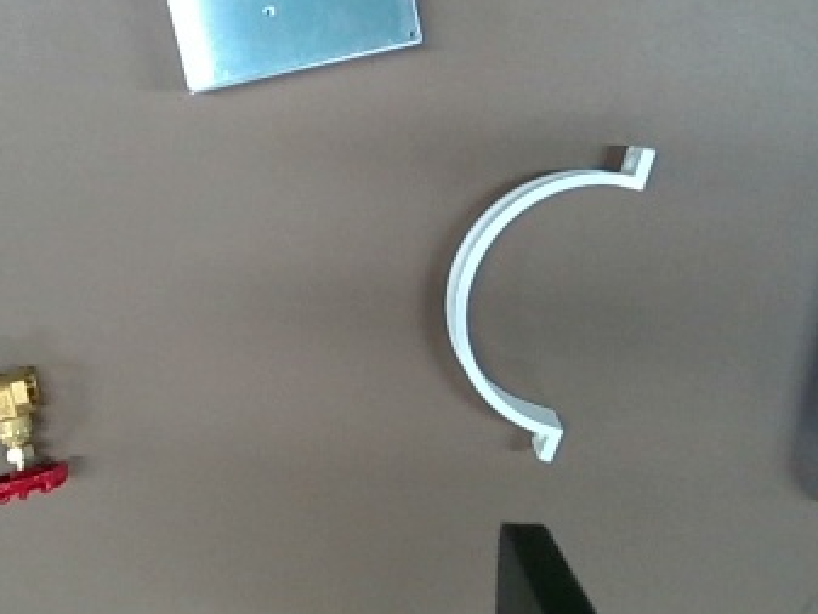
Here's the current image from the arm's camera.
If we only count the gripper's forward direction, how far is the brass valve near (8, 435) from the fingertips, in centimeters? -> 39.0 centimetres
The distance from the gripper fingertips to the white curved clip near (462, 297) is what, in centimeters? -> 40.9 centimetres
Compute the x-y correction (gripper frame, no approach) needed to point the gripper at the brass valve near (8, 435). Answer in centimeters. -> left by 15.3 centimetres; down by 10.2 centimetres
